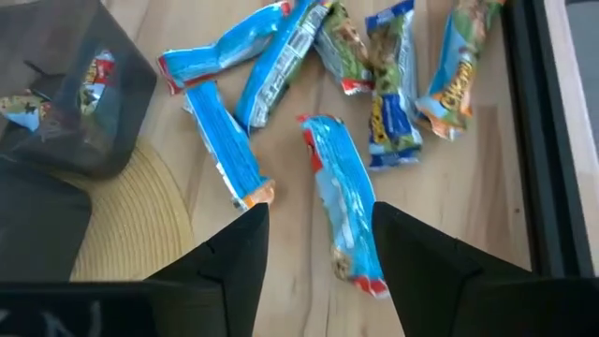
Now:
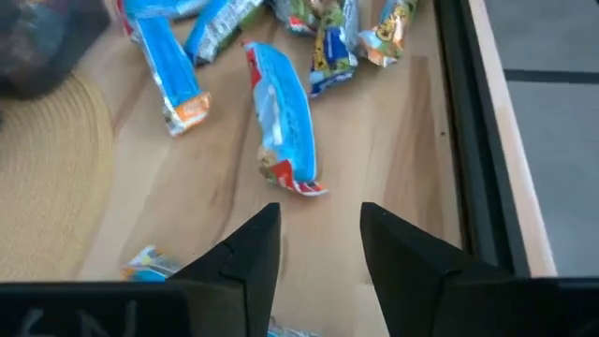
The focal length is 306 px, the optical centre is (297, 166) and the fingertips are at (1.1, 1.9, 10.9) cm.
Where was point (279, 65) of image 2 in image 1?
[337, 142]
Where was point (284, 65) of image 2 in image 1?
[342, 138]
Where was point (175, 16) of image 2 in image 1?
[218, 70]
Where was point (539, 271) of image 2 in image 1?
out of view
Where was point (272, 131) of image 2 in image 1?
[343, 231]
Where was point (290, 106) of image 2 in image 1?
[356, 200]
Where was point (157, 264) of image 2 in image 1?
out of view
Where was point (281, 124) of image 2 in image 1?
[350, 223]
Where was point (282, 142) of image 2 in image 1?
[354, 245]
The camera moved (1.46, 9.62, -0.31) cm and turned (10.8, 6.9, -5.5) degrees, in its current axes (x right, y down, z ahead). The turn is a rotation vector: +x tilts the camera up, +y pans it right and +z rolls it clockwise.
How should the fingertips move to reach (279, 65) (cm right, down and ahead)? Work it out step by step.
Same point in image 1: (337, 142)
Lens distortion: small
Corrected for the turn = (337, 142) rotated by (-10.8, -6.9, 5.5) degrees = (299, 202)
Parallax in y = 202 - 65 = 137 px
Pixels from centre = 202 - 166 = 36 px
Depth = (focal length · move down - pixels from centre · move ahead) / parallax = (306 · 9.62 - 36 · (-0.31)) / 137 = (2943.72 - (-11.16)) / 137 = 2954.88 / 137 = 21.6 cm
Right of the camera = (x - centre x) · depth / focal length = (279 - 297) · 21.6 / 306 = -1.3 cm
Down from the camera = (y - centre y) · depth / focal length = (65 - 166) · 21.6 / 306 = -7.1 cm
Offset = (right, down, depth) - fingertips = (-1.3, -7.1, 21.6) - (1.1, 1.9, 10.9) = (-2.4, -9.0, 10.7) cm
Between the fingers? no
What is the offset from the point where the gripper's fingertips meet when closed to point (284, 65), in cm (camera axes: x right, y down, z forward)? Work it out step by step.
Same point in image 1: (342, 138)
Lens distortion: small
Corrected for the turn = (342, 138) rotated by (-10.8, -6.9, 5.5) degrees = (305, 198)
Parallax in y = 198 - 65 = 133 px
Pixels from centre = 198 - 166 = 32 px
Depth = (focal length · move down - pixels from centre · move ahead) / parallax = (306 · 9.62 - 32 · (-0.31)) / 133 = (2943.72 - (-9.92)) / 133 = 2953.64 / 133 = 22.2 cm
Right of the camera = (x - centre x) · depth / focal length = (284 - 297) · 22.2 / 306 = -0.9 cm
Down from the camera = (y - centre y) · depth / focal length = (65 - 166) · 22.2 / 306 = -7.3 cm
Offset = (right, down, depth) - fingertips = (-0.9, -7.3, 22.2) - (1.1, 1.9, 10.9) = (-2.0, -9.2, 11.3) cm
Between the fingers? no
